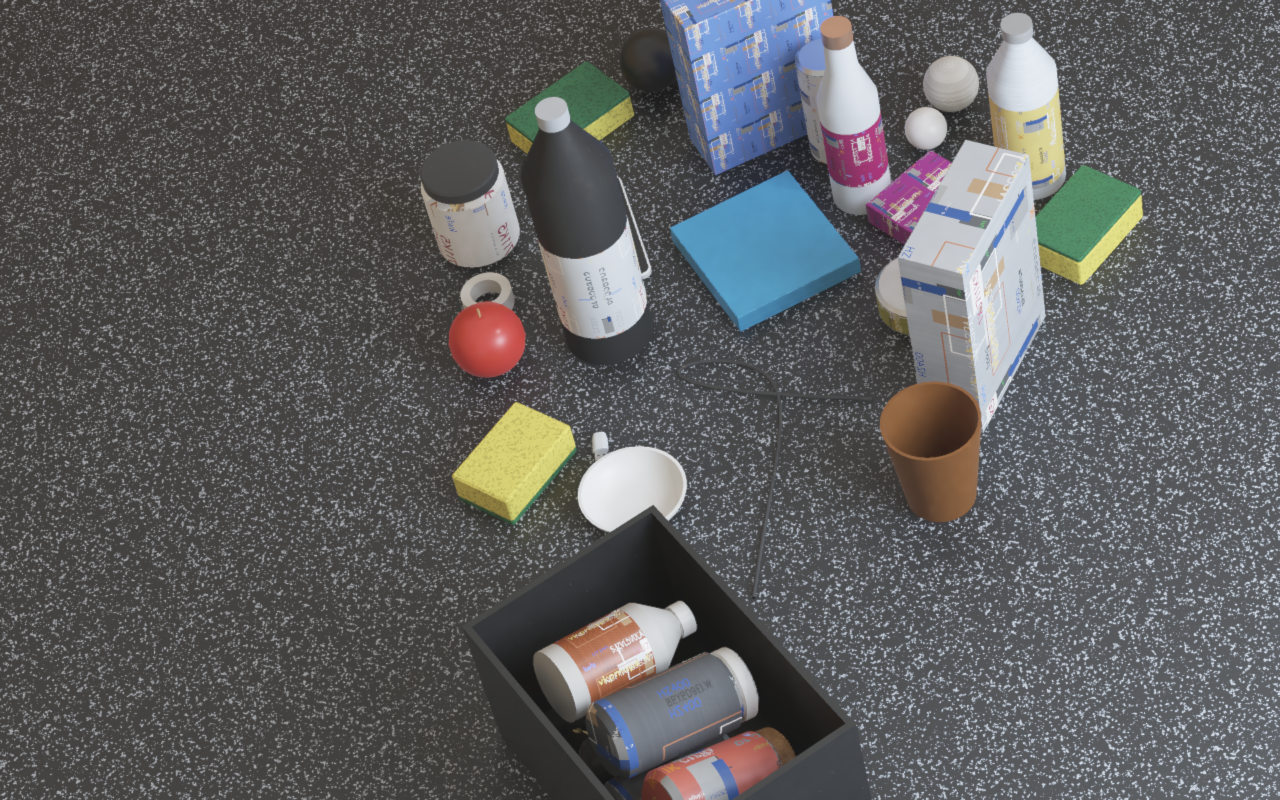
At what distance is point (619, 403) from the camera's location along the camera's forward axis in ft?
10.004

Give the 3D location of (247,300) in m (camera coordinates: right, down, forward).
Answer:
(-0.402, -0.102, 3.222)

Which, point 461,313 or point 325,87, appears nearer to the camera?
point 461,313

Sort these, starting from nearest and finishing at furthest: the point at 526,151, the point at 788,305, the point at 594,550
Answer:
the point at 594,550, the point at 788,305, the point at 526,151

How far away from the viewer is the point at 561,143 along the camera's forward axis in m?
2.888

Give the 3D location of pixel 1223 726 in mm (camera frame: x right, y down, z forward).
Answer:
(501, 280, 2701)

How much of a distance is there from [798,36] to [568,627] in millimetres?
710

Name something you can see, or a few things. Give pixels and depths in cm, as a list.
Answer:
- jar (671, 712): 262.5 cm

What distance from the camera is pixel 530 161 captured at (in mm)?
2916

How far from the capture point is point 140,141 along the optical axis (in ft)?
11.161

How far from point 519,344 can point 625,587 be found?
0.375 meters

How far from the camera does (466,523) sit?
2.985 m

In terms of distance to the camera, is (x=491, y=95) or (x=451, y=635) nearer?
(x=451, y=635)

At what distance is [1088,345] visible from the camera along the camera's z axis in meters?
2.998

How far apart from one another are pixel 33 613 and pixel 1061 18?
1.218 metres

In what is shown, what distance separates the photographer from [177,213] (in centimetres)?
332.1

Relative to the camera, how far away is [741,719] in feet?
8.724

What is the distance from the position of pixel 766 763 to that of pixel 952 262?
19.25 inches
